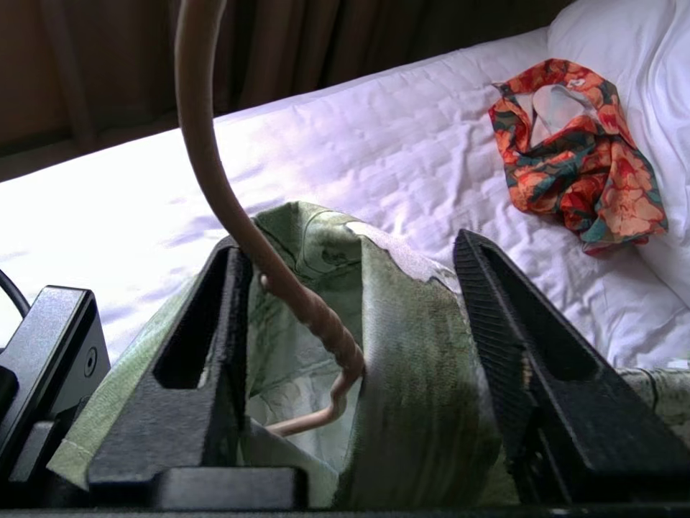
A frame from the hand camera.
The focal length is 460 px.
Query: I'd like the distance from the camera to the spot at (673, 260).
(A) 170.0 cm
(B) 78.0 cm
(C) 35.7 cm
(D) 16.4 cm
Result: B
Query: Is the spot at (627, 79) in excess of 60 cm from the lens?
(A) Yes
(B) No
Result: A
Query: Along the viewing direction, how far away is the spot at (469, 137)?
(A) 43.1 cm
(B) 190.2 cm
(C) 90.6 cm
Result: C
